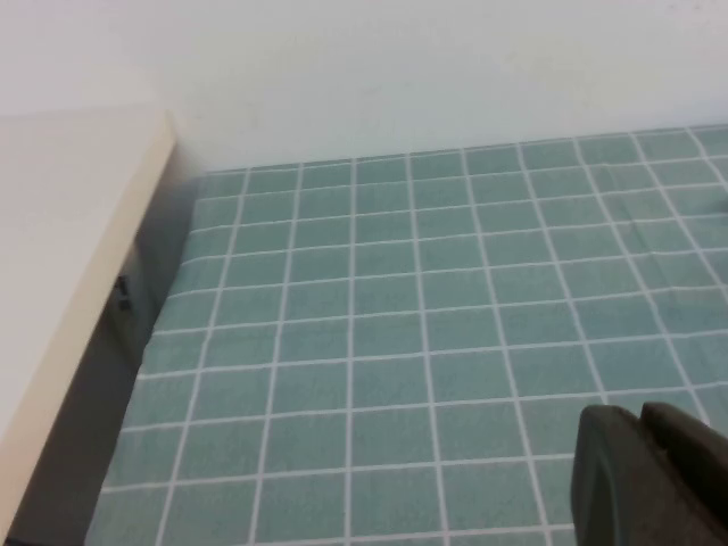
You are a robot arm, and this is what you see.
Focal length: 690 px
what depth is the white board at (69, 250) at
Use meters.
0.458
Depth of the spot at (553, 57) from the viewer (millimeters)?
573
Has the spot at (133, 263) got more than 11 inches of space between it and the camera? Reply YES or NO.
YES
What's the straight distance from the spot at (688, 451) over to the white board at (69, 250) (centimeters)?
43.6
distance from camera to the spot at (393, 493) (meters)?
0.359
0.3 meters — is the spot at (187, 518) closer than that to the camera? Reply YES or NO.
NO
